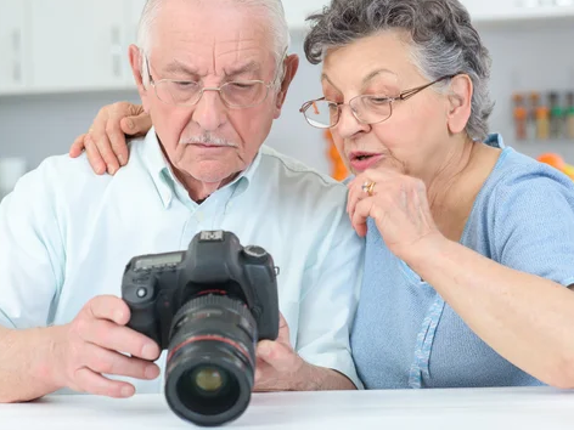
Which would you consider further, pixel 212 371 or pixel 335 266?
pixel 335 266

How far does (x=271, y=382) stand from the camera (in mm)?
1257

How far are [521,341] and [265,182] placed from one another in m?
0.59

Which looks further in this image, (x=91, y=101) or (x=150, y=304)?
(x=91, y=101)

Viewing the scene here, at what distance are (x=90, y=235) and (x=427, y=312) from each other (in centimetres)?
53

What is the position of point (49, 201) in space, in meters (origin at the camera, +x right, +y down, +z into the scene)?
(-0.37, -0.02, 1.47)

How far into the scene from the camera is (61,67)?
13.0ft

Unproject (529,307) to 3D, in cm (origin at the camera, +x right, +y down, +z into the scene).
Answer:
(27, 11, 108)

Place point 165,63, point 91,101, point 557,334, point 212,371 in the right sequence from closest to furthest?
1. point 212,371
2. point 557,334
3. point 165,63
4. point 91,101

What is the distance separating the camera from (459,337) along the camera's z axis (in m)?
1.31

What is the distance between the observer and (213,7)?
1.38 meters

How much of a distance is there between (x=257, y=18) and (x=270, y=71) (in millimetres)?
79

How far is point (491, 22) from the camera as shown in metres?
3.80

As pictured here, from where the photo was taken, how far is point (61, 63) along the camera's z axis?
13.0 feet

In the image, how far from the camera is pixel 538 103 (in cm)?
391

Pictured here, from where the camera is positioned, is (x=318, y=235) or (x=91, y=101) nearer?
(x=318, y=235)

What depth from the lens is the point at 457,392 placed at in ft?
3.72

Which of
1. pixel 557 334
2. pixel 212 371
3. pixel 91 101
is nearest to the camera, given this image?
pixel 212 371

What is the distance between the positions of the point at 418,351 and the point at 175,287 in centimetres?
48

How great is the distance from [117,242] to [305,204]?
0.31 metres

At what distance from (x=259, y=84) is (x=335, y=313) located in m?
0.37

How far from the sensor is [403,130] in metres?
1.36

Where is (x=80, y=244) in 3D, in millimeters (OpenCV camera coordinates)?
(-319, 46, 1470)
